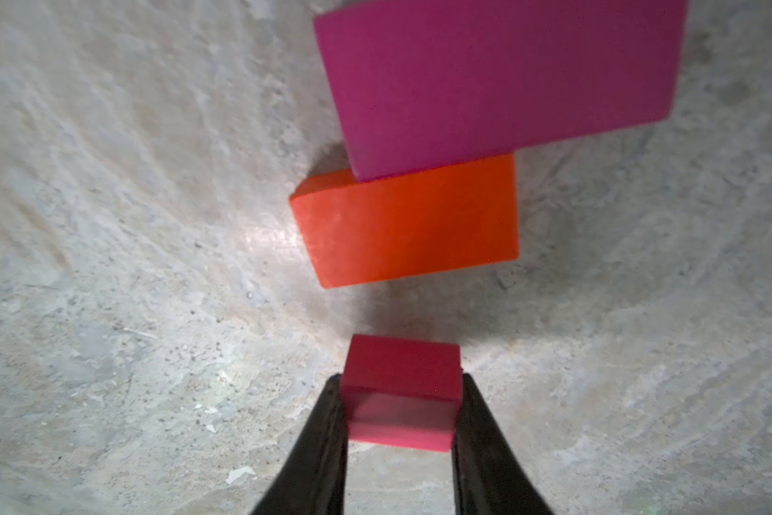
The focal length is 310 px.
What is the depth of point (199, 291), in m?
0.102
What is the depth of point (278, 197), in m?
0.087
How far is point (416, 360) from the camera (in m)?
0.087
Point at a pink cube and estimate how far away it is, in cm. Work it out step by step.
Position in the image: (402, 378)
Endpoints: (340, 386), (461, 399)
Size in pixels = √((461 − 340)² + (399 − 386)²) = 122 px
Real size ≈ 3.1 cm
Depth = focal length × real size / size in pixels = 310 × 3.1 / 122 = 7.9 cm
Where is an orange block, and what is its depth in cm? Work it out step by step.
Position in the image: (433, 220)
Endpoints: (302, 234), (516, 203)
Size in pixels = √((516 − 302)² + (234 − 203)²) = 216 px
Real size ≈ 5.1 cm
Depth = focal length × real size / size in pixels = 310 × 5.1 / 216 = 7.3 cm
